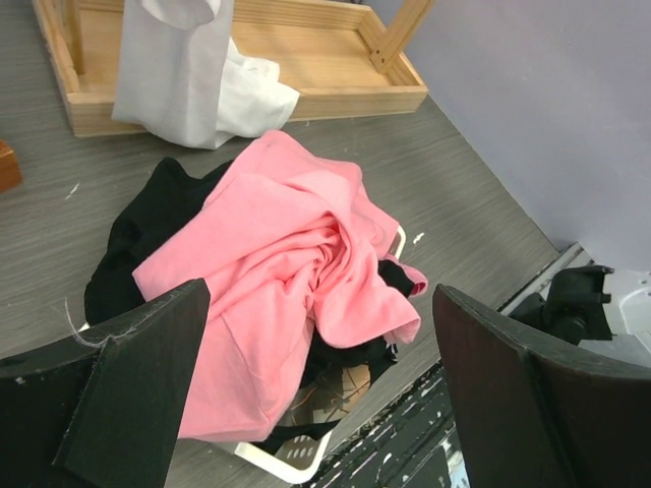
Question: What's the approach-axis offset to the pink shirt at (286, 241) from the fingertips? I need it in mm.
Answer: 92 mm

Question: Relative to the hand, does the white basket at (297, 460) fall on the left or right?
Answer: left

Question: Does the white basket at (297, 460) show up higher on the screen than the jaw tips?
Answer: no

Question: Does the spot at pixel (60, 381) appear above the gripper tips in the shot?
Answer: no

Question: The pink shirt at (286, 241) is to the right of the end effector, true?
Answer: no

